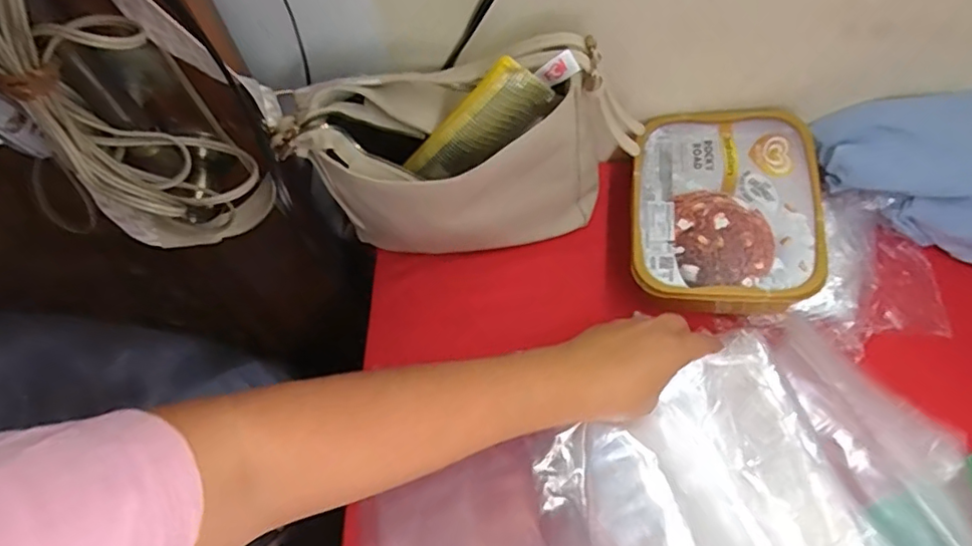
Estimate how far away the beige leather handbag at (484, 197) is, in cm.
55.1
